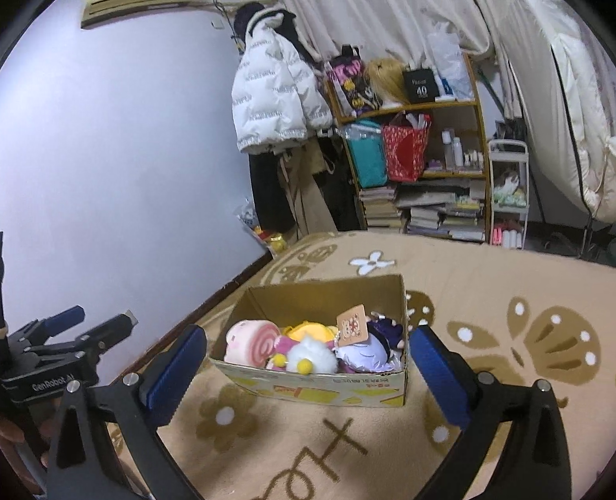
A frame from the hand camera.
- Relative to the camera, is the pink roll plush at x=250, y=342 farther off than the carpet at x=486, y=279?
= No
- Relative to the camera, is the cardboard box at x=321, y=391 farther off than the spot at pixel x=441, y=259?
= No
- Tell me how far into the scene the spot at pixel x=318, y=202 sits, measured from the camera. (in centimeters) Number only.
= 128.3
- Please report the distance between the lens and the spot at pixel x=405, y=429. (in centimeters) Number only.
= 21.7
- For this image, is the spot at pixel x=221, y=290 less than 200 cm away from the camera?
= Yes
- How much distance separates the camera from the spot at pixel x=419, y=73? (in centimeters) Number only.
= 76.5
